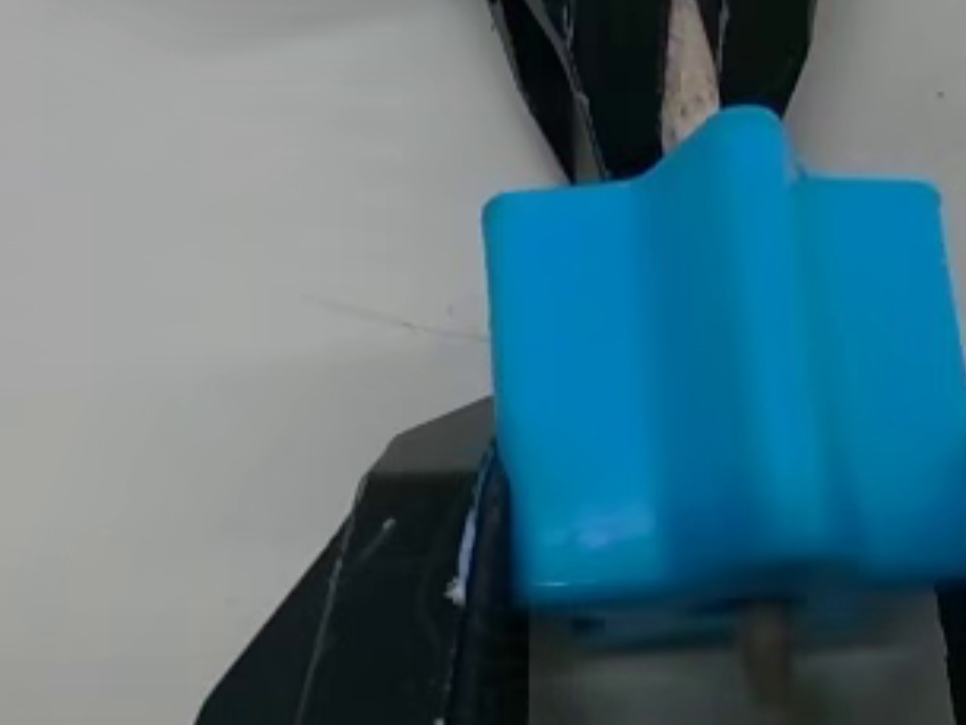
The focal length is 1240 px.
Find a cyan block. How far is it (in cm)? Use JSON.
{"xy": [736, 416], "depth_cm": 7.3}
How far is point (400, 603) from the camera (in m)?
0.067
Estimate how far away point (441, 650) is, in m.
0.064
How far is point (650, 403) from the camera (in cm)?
7.9
